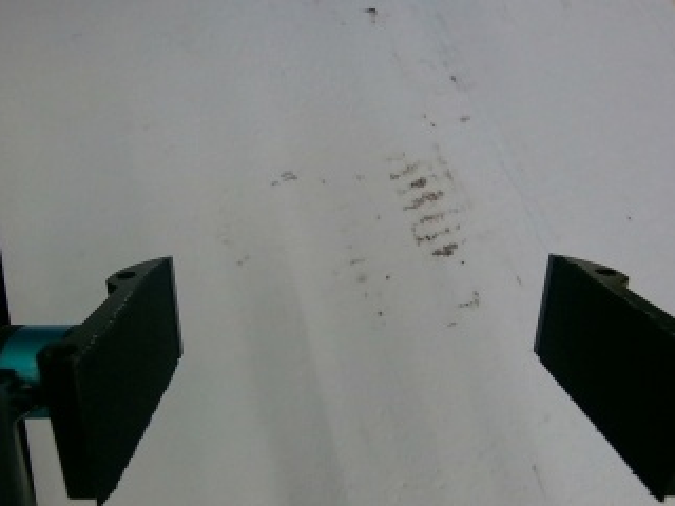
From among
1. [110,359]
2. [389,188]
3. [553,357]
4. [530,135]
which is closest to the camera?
[110,359]

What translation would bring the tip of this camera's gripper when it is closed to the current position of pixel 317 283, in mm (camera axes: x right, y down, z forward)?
(-13, 11, 143)

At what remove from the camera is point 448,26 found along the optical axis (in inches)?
12.98

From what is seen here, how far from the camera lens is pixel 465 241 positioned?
0.280 metres

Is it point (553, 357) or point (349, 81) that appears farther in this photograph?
point (349, 81)

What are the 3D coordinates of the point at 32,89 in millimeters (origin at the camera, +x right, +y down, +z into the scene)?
(-183, -98, 263)

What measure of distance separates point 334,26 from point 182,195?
15.9 cm

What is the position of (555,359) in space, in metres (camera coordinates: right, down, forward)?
(0.047, 0.023, 0.102)

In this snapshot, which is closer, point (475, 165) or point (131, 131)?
point (131, 131)

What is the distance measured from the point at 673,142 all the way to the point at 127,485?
40.0 centimetres

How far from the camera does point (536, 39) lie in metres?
0.340

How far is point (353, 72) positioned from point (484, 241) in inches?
5.45

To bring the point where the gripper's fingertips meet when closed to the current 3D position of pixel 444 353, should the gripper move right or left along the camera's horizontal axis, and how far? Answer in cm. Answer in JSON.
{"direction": "right", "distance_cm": 5.6}

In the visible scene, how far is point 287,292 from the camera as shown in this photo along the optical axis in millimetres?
252

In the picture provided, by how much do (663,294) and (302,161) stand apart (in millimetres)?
235

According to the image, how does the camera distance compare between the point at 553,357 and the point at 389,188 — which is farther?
the point at 389,188

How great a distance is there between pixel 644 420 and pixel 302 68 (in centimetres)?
27.6

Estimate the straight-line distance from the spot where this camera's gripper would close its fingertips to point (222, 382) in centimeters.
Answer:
14.6

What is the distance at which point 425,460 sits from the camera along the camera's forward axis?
9.32 inches

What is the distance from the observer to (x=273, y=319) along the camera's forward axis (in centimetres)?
24.6

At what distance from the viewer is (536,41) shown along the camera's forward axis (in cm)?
33.9

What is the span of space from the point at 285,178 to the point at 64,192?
0.125 m

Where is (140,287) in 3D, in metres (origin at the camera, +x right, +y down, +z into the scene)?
(-0.036, 0.006, 0.083)

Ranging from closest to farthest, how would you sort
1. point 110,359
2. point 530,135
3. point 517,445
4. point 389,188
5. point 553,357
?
point 110,359, point 553,357, point 517,445, point 389,188, point 530,135

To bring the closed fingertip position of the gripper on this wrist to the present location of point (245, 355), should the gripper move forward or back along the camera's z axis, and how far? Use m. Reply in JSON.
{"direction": "forward", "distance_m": 0.125}

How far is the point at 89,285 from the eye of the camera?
23.5 centimetres

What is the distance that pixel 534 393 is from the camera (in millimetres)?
258
